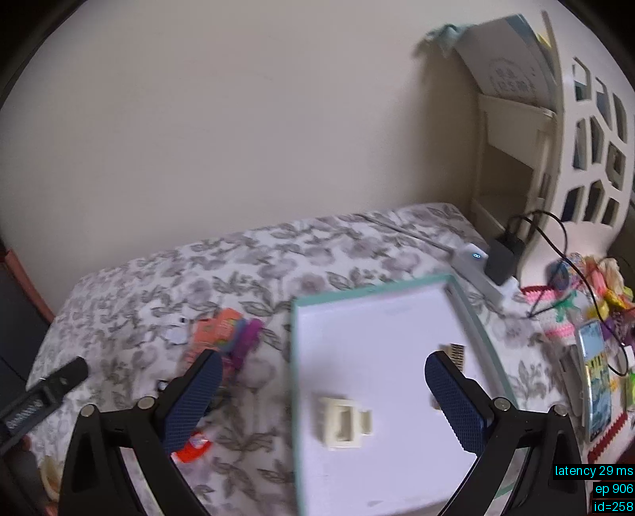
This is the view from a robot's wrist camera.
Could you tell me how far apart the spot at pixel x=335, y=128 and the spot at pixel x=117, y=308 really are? Approx. 62.8 cm.
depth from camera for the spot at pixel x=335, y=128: Approx. 42.3 cm.
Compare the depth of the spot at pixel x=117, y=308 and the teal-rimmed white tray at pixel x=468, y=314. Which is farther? The spot at pixel x=117, y=308.
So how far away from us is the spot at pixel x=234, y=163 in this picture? Approx. 45.6 cm.
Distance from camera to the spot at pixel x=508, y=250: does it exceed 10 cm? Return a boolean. True
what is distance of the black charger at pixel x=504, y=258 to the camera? Approx. 25.8 cm.
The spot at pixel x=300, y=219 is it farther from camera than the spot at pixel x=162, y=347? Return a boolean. True
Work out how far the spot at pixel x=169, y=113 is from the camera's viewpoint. Approx. 35.8 cm.
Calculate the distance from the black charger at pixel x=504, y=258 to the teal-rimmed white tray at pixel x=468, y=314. Approx. 9.1 cm.
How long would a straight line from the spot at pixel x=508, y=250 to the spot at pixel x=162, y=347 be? Approx. 53.3 cm.
